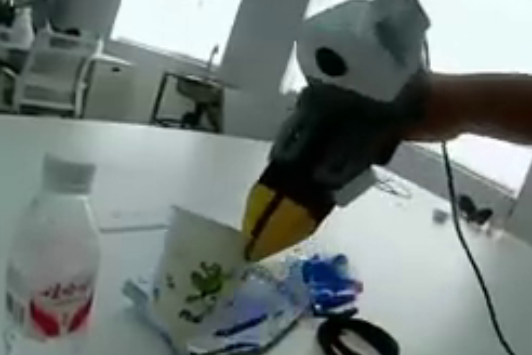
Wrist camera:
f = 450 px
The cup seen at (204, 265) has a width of 5.3 centimetres.
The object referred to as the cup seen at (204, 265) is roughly 7.8 centimetres long.
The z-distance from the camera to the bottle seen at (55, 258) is 25.1 centimetres.
